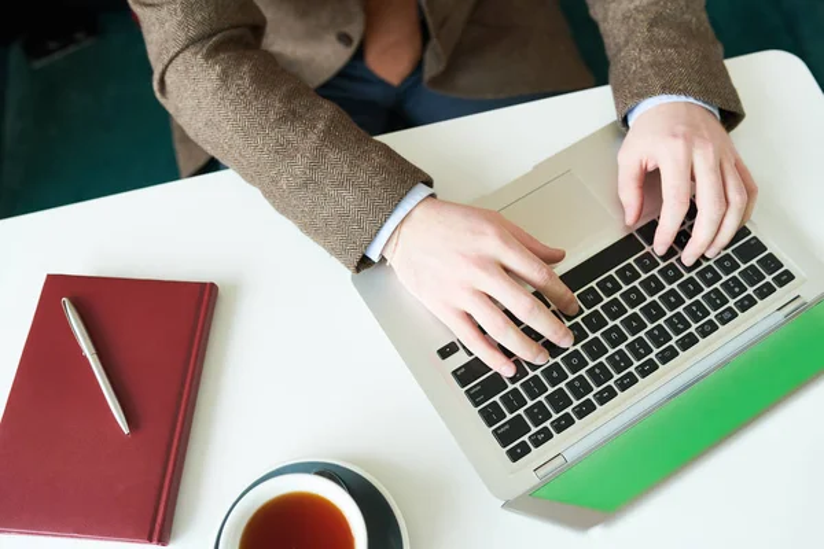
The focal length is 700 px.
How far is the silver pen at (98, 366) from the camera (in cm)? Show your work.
Edge pixels: (63, 297), (128, 434)
Physical size across the line of sight ≈ 12.6 cm
Apparent size = √((128 - 63)² + (434 - 297)²) = 152 px
Depth = focal length · physical size / apparent size = 700 · 12.6 / 152 = 58.0 cm
